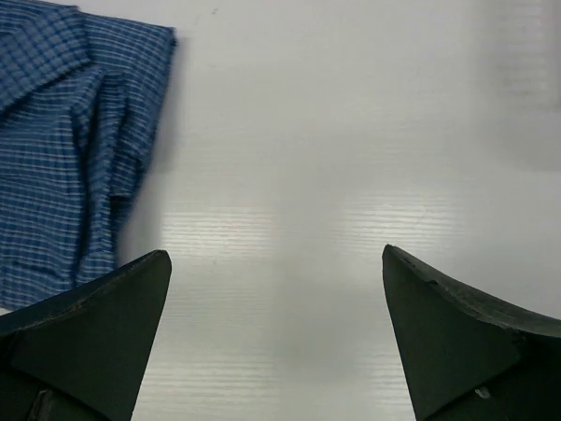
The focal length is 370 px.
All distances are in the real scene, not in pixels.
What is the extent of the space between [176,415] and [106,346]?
0.223 meters

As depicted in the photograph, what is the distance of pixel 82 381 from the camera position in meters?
0.088

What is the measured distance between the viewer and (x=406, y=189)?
0.282 m

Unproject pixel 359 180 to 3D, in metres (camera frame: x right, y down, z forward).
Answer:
(0.062, -0.023, 0.287)

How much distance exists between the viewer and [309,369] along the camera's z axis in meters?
0.275

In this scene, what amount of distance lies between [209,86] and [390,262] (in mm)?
236

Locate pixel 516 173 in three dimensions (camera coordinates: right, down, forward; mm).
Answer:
(179, -28, 273)

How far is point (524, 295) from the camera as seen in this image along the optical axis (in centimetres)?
26.3

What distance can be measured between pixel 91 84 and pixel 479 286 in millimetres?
321

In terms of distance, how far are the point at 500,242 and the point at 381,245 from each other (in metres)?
0.088

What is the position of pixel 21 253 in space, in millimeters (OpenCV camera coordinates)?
(-189, 31, 270)

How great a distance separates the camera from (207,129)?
307mm

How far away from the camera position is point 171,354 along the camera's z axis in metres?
0.289

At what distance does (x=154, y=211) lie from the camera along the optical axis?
304 mm

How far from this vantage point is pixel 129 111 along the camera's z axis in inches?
11.35

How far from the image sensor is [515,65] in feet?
0.928

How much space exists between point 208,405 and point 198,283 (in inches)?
3.65

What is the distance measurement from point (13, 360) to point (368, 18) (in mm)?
323
